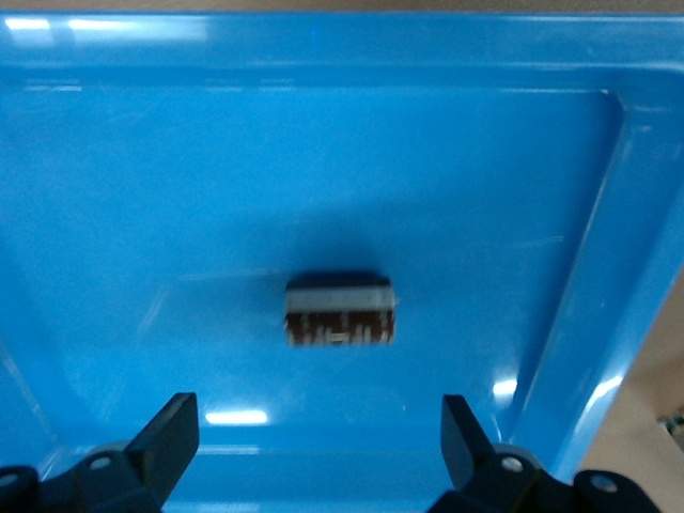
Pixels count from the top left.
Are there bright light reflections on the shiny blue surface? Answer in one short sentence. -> Yes, bright light reflections are visible on the blue surface.
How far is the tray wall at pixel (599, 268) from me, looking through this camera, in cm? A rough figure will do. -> roughly 18 centimeters
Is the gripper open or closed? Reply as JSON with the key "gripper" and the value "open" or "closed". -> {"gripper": "open"}
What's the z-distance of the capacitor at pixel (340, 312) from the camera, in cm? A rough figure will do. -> roughly 18 centimeters
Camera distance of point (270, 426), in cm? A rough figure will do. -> roughly 25 centimeters
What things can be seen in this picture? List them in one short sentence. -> There is a blue tray, a dark brown cylindrical part with a pale stripe, and two black gripper fingers.
